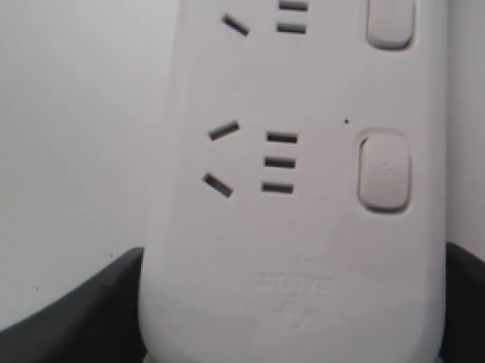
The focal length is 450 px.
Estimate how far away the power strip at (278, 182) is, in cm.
10.9
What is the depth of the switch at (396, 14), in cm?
11.7
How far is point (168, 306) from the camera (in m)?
0.100
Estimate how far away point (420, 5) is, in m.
0.121
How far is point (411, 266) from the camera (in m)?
0.105
